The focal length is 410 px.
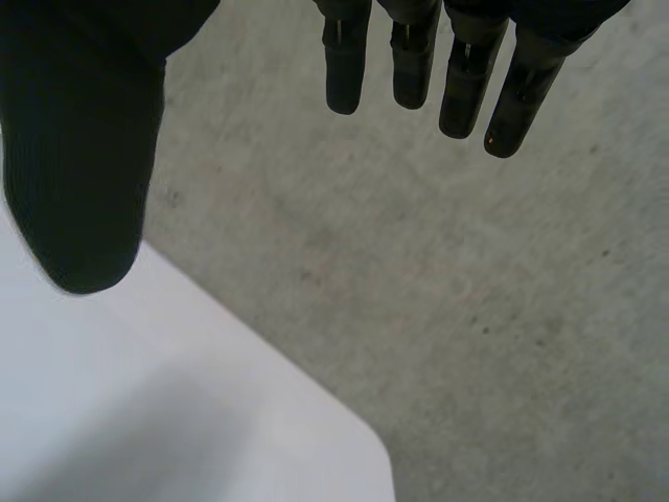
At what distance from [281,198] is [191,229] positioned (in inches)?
5.06

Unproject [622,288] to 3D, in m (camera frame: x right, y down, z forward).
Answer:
(0.382, 0.053, 0.535)

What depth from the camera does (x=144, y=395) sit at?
38.0 centimetres

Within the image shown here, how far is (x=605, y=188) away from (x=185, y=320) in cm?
54.4

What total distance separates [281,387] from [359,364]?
11.6cm

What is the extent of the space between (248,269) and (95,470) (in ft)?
0.949

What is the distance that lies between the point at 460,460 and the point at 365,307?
0.875ft

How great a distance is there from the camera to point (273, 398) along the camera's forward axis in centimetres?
48.7

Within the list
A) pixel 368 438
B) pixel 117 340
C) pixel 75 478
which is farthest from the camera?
pixel 368 438

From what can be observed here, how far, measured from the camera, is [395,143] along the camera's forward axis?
20.39 inches

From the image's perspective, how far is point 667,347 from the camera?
545 mm

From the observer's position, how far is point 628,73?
490 mm

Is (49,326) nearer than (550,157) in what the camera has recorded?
Yes

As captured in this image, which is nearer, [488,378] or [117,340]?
[117,340]

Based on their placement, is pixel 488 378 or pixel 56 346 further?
pixel 488 378

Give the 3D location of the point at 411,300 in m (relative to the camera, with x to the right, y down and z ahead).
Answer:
(0.107, 0.071, 0.551)

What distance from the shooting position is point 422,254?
54.0cm

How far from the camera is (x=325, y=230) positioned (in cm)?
54.1

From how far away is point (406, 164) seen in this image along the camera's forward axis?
0.522 meters

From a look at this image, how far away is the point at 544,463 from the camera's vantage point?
58.2cm

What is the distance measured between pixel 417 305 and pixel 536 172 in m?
0.227

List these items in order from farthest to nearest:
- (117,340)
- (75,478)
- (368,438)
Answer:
1. (368,438)
2. (117,340)
3. (75,478)

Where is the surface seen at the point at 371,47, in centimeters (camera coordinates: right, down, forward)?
(5.0, -24.4, 50.0)
